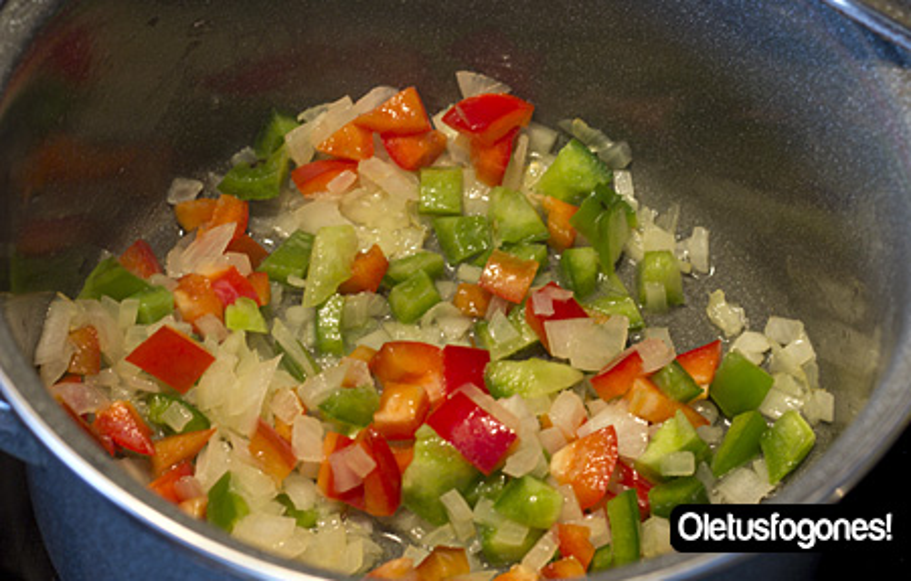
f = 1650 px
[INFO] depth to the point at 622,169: 43 cm
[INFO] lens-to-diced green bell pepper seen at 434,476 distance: 36 cm
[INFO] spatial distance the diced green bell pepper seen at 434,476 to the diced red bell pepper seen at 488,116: 10 cm
